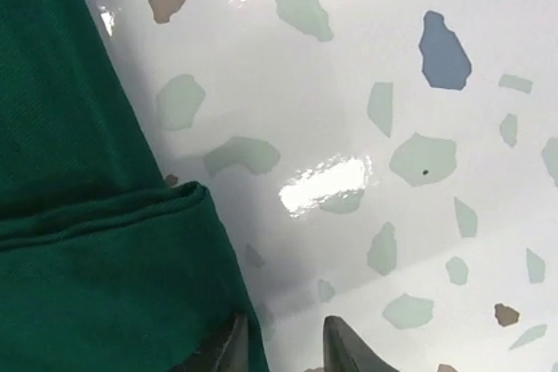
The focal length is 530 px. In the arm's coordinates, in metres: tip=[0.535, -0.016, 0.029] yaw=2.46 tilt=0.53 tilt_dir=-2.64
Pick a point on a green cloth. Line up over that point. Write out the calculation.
Green cloth: pixel (34, 274)
Spot straight below the gripper: (277, 310)
Error right in the image ≈ -0.064 m
Error up in the image ≈ 0.022 m
Image right, in the arm's axes = (cos(yaw), sin(yaw)) = (cos(2.46), sin(2.46)) = (-0.777, 0.630)
Image up, in the arm's axes = (-sin(yaw), cos(yaw)) = (-0.630, -0.777)
Move = error right · image right + error up · image up = -0.064 · (-0.777, 0.630) + 0.022 · (-0.630, -0.777) = (0.036, -0.057) m
Goal = tip + move = (0.535, -0.016) + (0.036, -0.057) = (0.571, -0.073) m
Distance to move = √(0.036² + (-0.057)²) = 0.067 m
Lined up already (within 0.02 m)? 0.067 ≥ 0.02, so no
